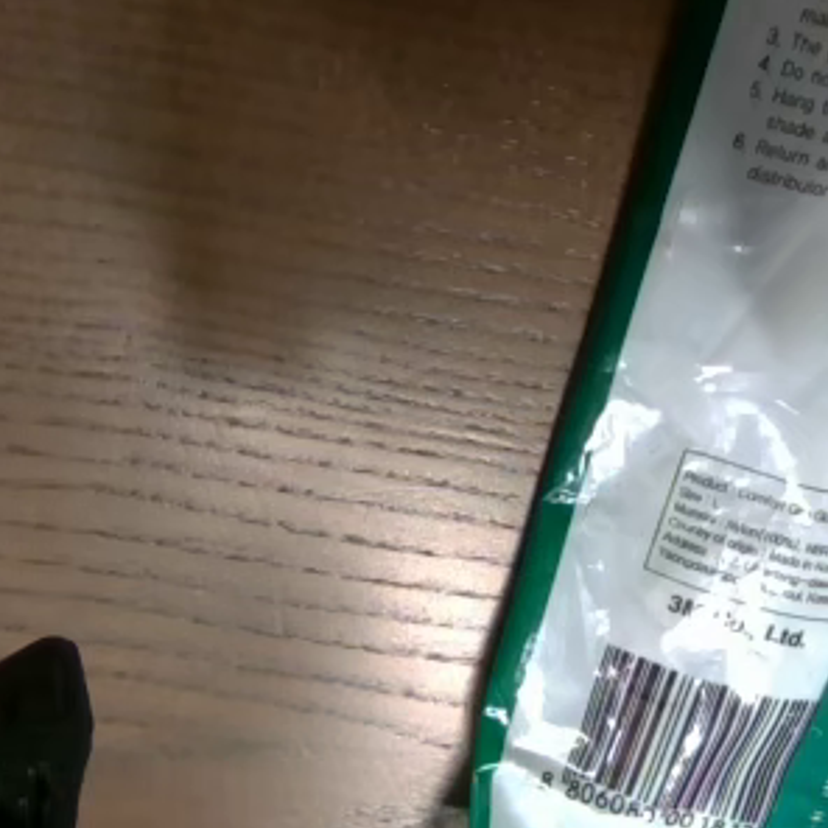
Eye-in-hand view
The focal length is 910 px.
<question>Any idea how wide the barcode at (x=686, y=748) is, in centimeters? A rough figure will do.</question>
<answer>3 cm</answer>
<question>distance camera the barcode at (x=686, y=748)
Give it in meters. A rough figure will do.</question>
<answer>0.15 m</answer>
